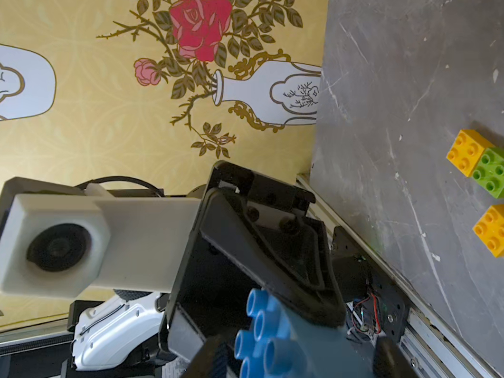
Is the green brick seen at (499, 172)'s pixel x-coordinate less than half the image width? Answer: no
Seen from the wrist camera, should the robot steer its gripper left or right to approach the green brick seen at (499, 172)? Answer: right
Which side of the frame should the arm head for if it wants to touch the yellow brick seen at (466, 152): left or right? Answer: right
